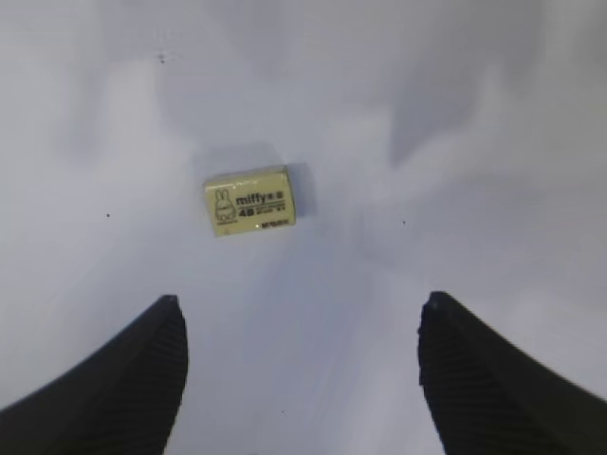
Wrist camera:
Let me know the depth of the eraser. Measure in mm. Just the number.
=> 176
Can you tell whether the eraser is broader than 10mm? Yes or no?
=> Yes.
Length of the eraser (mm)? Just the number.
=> 33
